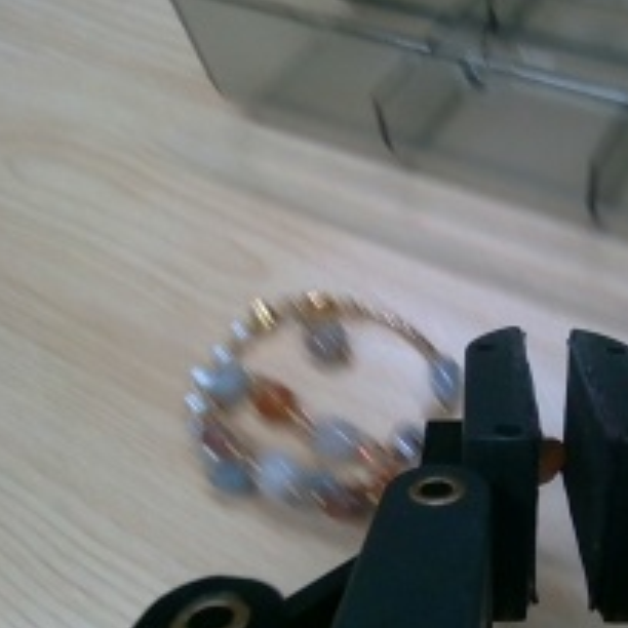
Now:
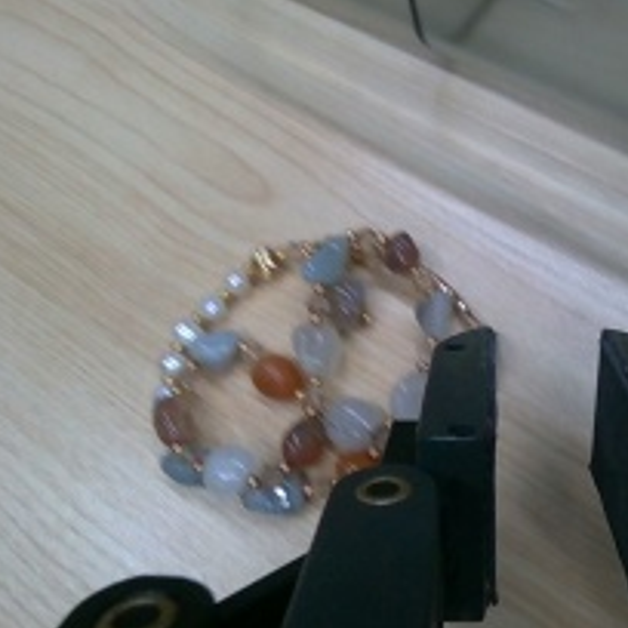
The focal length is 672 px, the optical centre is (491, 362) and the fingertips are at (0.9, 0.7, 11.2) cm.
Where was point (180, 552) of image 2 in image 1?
[199, 568]
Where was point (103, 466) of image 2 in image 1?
[119, 497]
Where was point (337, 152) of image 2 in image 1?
[321, 238]
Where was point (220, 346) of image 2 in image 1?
[231, 383]
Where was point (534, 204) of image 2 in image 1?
[485, 264]
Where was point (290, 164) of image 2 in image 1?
[283, 249]
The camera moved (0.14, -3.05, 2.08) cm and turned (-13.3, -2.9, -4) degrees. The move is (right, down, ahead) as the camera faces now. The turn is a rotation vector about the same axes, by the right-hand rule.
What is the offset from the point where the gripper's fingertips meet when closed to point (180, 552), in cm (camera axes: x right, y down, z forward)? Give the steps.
Same point in image 1: (199, 568)
Lens distortion: small
Corrected for the turn = (199, 568) rotated by (13.3, 2.9, 4) degrees = (241, 385)
Shift in y = 385 - 552 = -167 px
Pixels from centre = 385 - 362 = 23 px
Depth = (focal length * move down - pixels from centre * move ahead) / shift = (672 * (-3.05) - 23 * 2.08) / (-167) = (-2049.6 - 47.84) / (-167) = -2097.44 / (-167) = 12.6 cm
Right of the camera = (x - centre x) * depth / focal length = (180 - 491) * 12.6 / 672 = -5.8 cm
Down from the camera = (y - centre y) * depth / focal length = (552 - 362) * 12.6 / 672 = 3.6 cm
From the fingertips = (right, down, depth) - fingertips = (-5.8, 3.6, 12.6) - (0.9, 0.7, 11.2) = (-6.7, 2.9, 1.4) cm
Is that point where the fingertips would close? no
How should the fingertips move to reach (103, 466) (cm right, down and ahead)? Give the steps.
Same point in image 1: (119, 497)
Lens distortion: small
Corrected for the turn = (119, 497) rotated by (13.3, 2.9, 4) degrees = (165, 314)
Shift in y = 314 - 466 = -152 px
Pixels from centre = 314 - 362 = -48 px
Depth = (focal length * move down - pixels from centre * move ahead) / shift = (672 * (-3.05) - (-48) * 2.08) / (-152) = (-2049.6 - (-99.84)) / (-152) = -1949.76 / (-152) = 12.8 cm
Right of the camera = (x - centre x) * depth / focal length = (103 - 491) * 12.8 / 672 = -7.4 cm
Down from the camera = (y - centre y) * depth / focal length = (466 - 362) * 12.8 / 672 = 2.0 cm
From the fingertips = (right, down, depth) - fingertips = (-7.4, 2.0, 12.8) - (0.9, 0.7, 11.2) = (-8.3, 1.3, 1.6) cm
Is that point where the fingertips would close? no
